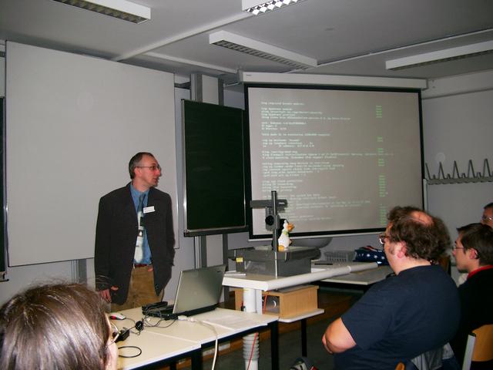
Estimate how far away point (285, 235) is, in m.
3.613
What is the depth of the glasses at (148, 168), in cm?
357.0
